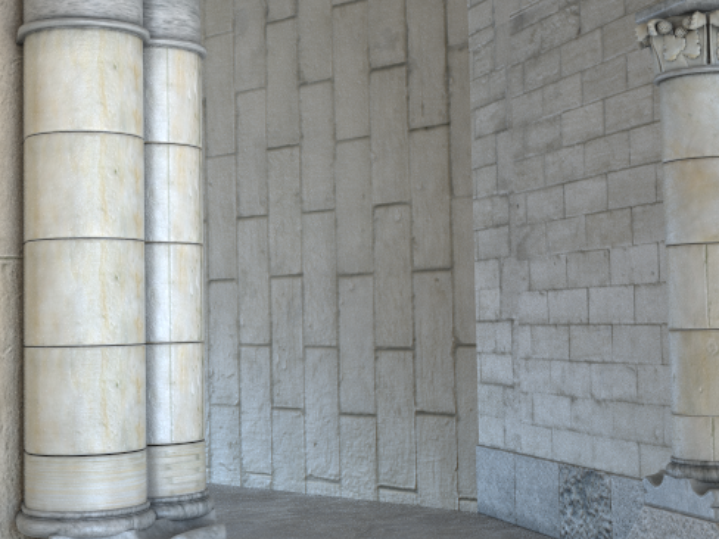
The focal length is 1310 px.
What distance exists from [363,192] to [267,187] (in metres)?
0.69

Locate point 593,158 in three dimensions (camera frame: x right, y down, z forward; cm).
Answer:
(87, -41, 482)

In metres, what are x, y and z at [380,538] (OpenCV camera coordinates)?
(0.09, 1.07, 5.22)

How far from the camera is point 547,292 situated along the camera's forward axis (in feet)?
17.0

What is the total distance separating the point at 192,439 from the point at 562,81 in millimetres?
2580

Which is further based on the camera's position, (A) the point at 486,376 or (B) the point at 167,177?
(A) the point at 486,376

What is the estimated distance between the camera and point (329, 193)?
6534mm

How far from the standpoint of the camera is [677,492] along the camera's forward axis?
3.56 meters

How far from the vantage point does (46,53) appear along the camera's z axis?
112 inches

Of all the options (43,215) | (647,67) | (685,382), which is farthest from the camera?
(647,67)

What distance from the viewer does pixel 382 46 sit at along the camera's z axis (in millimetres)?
6298

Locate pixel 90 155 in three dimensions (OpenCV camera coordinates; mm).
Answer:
(-582, -248, 2821)

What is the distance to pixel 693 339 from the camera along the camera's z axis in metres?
3.52

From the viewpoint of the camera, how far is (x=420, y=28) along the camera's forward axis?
6.13 m

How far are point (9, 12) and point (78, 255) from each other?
62 cm

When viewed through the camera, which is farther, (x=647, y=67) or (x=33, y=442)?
(x=647, y=67)

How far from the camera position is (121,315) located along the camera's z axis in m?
2.84

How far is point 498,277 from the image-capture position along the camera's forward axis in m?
5.64

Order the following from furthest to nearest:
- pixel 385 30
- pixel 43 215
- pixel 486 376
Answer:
pixel 385 30, pixel 486 376, pixel 43 215

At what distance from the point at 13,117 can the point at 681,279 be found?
1.80 metres

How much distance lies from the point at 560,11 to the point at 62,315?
288 centimetres

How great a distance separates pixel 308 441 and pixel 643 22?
346 centimetres

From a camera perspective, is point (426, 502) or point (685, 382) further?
point (426, 502)
